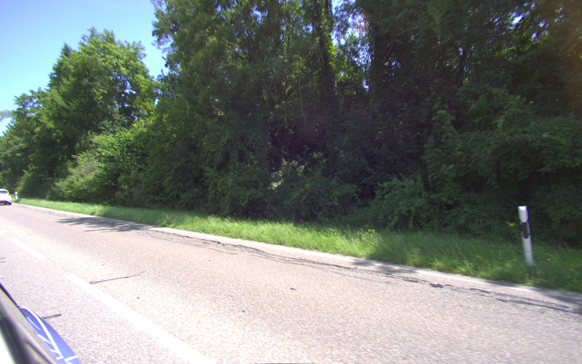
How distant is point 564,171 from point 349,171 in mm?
6169

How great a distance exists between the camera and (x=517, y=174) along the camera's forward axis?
8.91 metres

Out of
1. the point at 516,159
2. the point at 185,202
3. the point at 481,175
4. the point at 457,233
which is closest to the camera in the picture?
the point at 516,159

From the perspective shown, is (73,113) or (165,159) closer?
(165,159)

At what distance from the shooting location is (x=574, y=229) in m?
6.84

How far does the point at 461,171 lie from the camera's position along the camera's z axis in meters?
9.40

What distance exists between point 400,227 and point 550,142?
13.9ft

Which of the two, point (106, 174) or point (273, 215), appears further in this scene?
point (106, 174)

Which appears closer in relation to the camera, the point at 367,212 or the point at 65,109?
the point at 367,212

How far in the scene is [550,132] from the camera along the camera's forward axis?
6618 mm

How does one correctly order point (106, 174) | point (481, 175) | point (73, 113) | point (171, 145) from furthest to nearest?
point (73, 113) > point (106, 174) > point (171, 145) > point (481, 175)

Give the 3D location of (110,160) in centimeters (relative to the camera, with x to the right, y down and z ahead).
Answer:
(-1475, -167, 2538)

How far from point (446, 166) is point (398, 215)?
1.99 m

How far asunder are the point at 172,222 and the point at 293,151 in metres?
10.4

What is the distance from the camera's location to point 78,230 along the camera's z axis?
1074 cm

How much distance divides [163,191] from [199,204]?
379 centimetres

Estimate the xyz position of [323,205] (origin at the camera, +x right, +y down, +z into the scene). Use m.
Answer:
(1.38, 0.88, 11.31)

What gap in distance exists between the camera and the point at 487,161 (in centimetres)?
787

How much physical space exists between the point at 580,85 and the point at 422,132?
4.41 meters

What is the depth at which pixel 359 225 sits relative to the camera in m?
10.2

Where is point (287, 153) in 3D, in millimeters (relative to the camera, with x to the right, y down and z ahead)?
(83, -1602, 18490)

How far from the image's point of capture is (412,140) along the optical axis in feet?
39.0

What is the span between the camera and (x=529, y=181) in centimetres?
898
